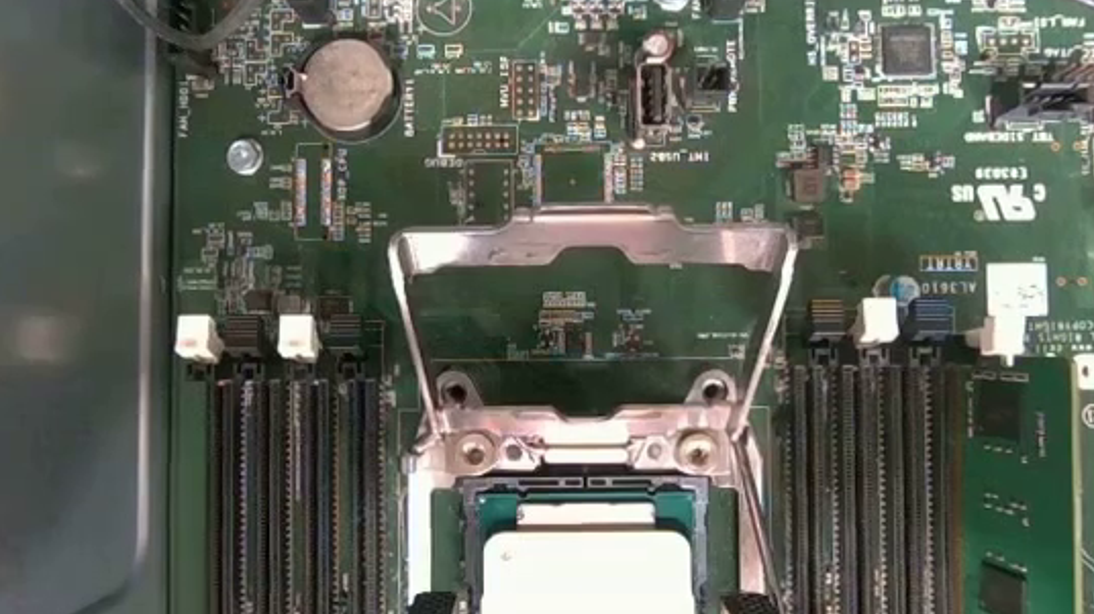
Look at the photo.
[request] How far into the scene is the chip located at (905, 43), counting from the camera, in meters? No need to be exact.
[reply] Estimated at 0.18 m.
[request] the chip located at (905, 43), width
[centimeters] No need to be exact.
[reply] It measures about 1 cm.
